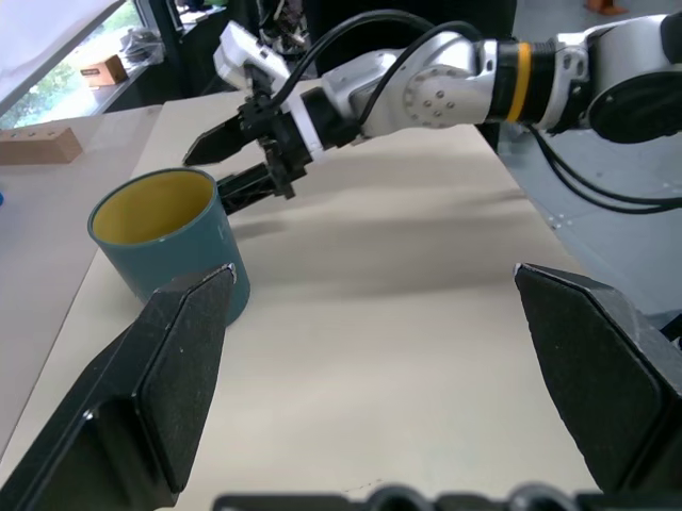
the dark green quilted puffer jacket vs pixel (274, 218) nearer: Dark green quilted puffer jacket not visible
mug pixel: (171, 244)
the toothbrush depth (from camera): Not in this picture
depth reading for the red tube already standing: Not in frame
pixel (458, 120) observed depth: 32.4 cm
